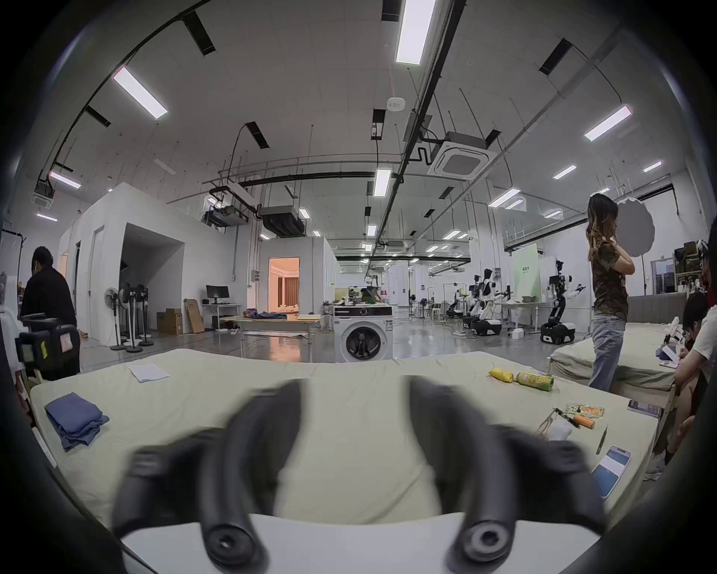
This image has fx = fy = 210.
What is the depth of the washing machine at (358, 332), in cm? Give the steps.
Actual size ≈ 58.3 cm
Opposite edges: (334, 333), (392, 332)
Size in pixels = √((392 − 334)² + (333 − 332)²) = 58 px
Distance from the camera = focal length × actual size ÷ size in pixels = 210 × 58.3 ÷ 58 = 211.1 cm
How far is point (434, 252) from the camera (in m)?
9.085
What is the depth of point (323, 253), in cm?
714.8
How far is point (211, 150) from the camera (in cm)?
450.1
